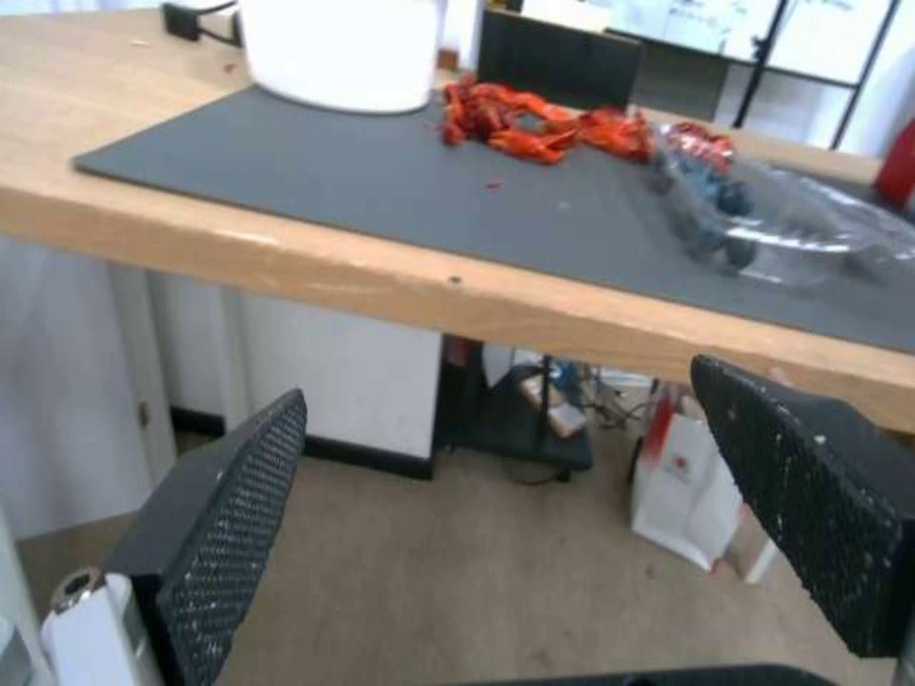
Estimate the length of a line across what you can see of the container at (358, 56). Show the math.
True span ≈ 18.3 cm
Edge pixels: (247, 56), (437, 56)
Span in the image = 437 − 247 = 190 px
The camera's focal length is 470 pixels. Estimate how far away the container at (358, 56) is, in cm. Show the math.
Distance = focal length × true span ÷ span in the image = 470 × 18.3 ÷ 190 = 45.3 cm
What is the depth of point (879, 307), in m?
0.303
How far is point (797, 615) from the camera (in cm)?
110.3
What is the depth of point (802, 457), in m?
0.082
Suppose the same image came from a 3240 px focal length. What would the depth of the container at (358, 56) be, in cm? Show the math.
Distance = focal length × true span ÷ span in the image = 3240 × 18.3 ÷ 190 = 312.1 cm
